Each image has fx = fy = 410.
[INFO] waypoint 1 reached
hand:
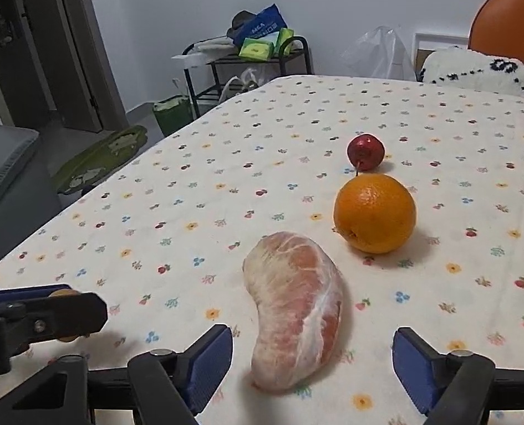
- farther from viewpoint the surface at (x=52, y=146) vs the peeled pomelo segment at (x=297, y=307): The surface at (x=52, y=146)
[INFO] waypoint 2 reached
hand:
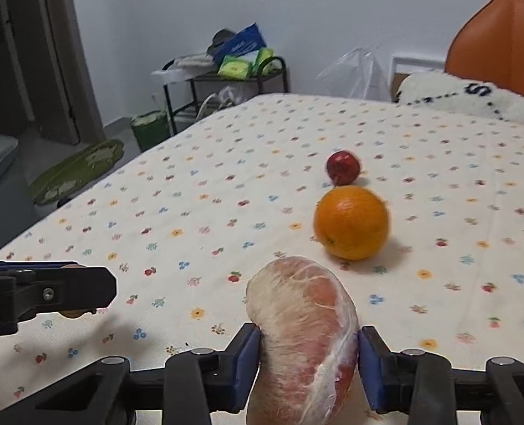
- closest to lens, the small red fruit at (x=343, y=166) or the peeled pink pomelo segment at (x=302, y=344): The peeled pink pomelo segment
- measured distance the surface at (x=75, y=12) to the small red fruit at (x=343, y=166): 2.63 m
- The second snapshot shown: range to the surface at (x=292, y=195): 0.31 m
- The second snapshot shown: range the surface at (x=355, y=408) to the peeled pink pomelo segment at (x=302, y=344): 0.06 m
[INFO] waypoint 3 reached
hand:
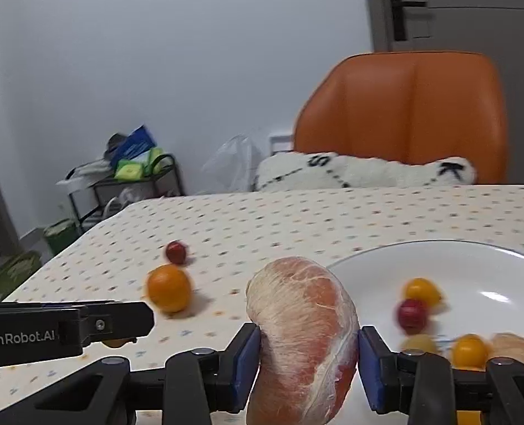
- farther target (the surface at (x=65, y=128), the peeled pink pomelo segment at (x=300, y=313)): The surface at (x=65, y=128)
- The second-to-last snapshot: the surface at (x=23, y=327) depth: 0.22 m
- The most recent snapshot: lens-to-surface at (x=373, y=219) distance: 0.45 m
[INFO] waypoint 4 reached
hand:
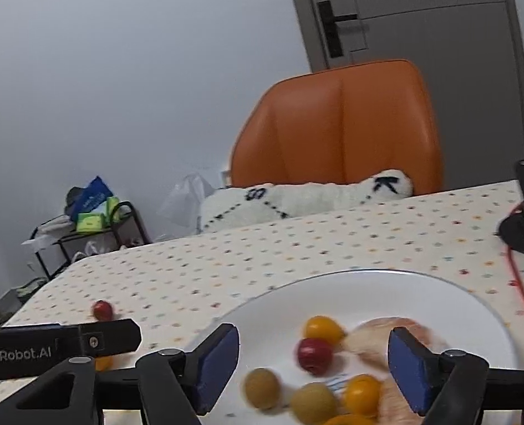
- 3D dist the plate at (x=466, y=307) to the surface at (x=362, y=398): 0.09 m
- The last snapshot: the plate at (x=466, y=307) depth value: 0.22 m
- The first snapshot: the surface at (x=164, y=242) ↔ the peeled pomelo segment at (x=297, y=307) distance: 0.12 m
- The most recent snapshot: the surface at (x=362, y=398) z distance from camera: 0.20 m
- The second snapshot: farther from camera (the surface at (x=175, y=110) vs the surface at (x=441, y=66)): The surface at (x=175, y=110)
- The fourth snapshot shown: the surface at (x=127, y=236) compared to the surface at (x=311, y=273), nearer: The surface at (x=311, y=273)
